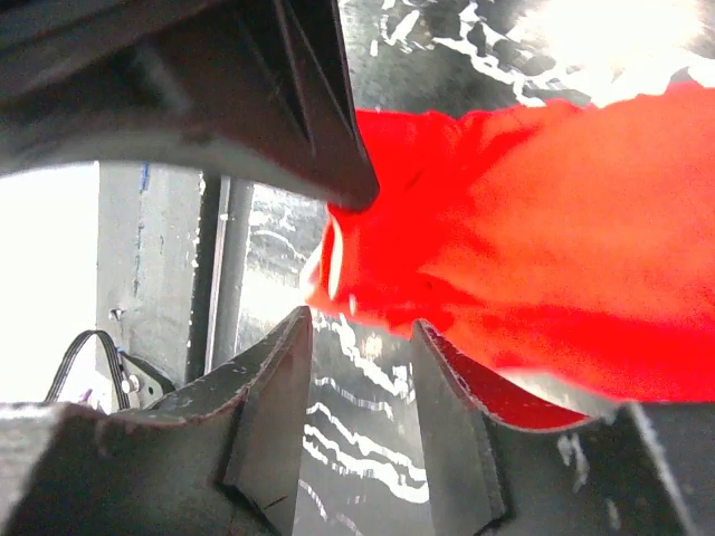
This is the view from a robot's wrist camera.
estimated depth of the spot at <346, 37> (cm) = 20
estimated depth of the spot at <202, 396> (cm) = 8
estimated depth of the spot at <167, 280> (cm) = 30
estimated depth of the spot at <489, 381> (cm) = 9
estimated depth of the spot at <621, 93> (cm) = 14
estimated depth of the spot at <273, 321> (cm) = 25
